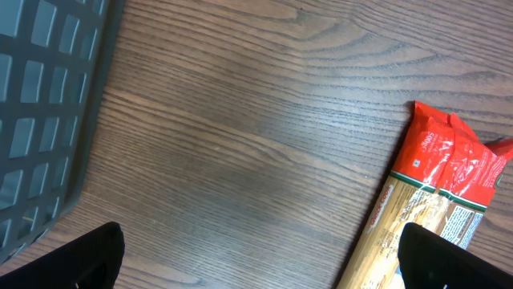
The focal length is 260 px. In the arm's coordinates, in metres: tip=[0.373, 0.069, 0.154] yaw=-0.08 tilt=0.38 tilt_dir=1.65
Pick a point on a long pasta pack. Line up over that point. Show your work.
Long pasta pack: pixel (446, 173)
Spot straight below the gripper: (267, 167)
Offset right in the picture ≈ 0.151 m
Offset up in the picture ≈ 0.002 m
Picture right, in the arm's axes = (cos(yaw), sin(yaw)) = (cos(-0.08), sin(-0.08)) = (0.997, -0.080)
Picture up, in the arm's axes = (-sin(yaw), cos(yaw)) = (0.080, 0.997)
Move = offset right × picture right + offset up × picture up = 0.151 × (0.997, -0.080) + 0.002 × (0.080, 0.997) = (0.151, -0.010) m
Target = tip + move = (0.373, 0.069) + (0.151, -0.010) = (0.524, 0.059) m
Distance to move = √(0.151² + (-0.010)²) = 0.151 m
Lined up before moving (within 0.02 m)? 0.151 ≥ 0.02, so no
